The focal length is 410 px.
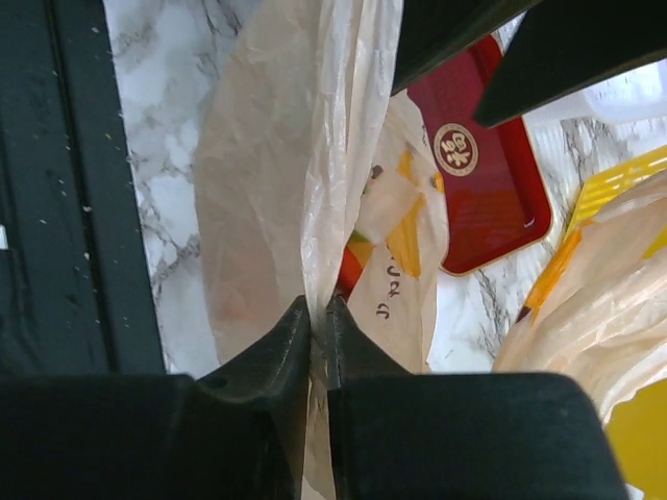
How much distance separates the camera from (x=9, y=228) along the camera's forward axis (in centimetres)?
28.3

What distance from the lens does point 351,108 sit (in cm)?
12.6

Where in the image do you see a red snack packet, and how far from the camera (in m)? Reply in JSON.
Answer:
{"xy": [479, 177], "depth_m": 0.436}

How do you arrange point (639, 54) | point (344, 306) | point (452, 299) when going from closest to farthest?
point (344, 306) < point (639, 54) < point (452, 299)

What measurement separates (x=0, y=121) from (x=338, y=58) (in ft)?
0.956

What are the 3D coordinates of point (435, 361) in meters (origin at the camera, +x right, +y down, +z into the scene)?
(0.097, 0.108, 0.400)

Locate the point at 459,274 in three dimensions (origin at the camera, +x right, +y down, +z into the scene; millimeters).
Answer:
(118, 21, 394)

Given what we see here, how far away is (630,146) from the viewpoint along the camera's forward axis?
540 mm

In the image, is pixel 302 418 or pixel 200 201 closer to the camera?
pixel 302 418

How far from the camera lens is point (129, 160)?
1.032 ft

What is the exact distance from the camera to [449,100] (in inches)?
16.95

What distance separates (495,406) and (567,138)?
1.828 ft

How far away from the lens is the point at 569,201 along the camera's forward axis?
1.598ft

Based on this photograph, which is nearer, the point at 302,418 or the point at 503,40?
the point at 302,418

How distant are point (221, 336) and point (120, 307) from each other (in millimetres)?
78

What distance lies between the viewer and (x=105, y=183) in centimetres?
31.0

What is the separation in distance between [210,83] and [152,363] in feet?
0.757

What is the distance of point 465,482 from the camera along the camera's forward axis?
2.9 centimetres
